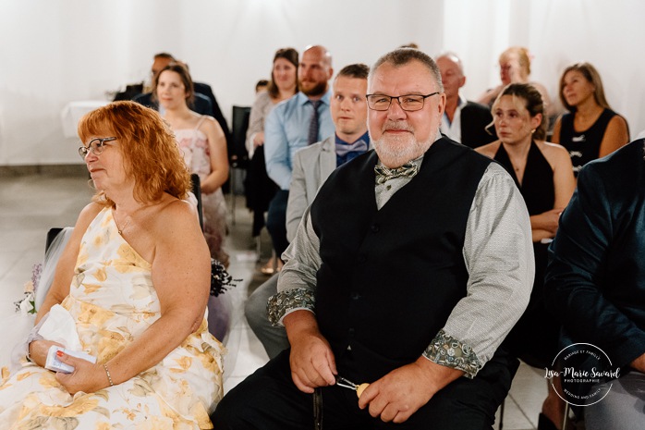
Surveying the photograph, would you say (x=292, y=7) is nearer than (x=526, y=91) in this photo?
No

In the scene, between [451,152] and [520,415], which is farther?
[520,415]

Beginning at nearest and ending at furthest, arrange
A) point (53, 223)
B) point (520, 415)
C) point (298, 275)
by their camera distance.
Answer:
1. point (298, 275)
2. point (520, 415)
3. point (53, 223)

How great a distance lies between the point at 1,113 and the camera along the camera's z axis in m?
8.65

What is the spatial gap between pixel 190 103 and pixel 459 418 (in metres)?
3.38

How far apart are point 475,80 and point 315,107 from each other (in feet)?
14.4

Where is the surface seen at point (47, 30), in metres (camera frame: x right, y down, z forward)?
(-3.45, -2.30, 8.52)

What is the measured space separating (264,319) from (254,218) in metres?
2.39

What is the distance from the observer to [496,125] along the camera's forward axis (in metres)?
3.20

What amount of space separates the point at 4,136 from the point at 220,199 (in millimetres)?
5551

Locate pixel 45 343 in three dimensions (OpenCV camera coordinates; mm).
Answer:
(-756, 351, 1857)

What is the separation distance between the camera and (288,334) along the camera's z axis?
1.94 m

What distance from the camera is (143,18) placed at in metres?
8.55

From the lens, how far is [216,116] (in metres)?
6.14

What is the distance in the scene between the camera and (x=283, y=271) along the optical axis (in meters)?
2.13

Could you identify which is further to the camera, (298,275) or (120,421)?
(298,275)

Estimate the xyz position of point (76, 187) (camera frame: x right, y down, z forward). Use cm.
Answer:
(-284, -32, 785)

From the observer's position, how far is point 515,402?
274 cm

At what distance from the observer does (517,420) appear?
2602mm

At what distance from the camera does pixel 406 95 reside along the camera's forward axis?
6.34 feet

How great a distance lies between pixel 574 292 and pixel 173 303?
1094 mm

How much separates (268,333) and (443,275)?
3.06ft

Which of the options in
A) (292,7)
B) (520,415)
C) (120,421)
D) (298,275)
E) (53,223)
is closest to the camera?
(120,421)
